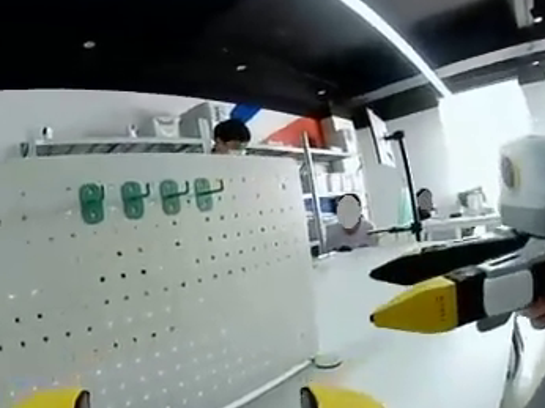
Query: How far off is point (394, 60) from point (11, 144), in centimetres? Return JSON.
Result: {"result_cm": 469.8}
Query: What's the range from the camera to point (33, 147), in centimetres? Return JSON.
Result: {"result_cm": 176.9}
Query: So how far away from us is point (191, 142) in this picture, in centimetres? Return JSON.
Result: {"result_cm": 288.6}
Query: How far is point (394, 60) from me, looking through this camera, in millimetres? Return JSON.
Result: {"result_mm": 4242}
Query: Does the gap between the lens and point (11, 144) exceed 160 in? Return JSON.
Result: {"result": false}
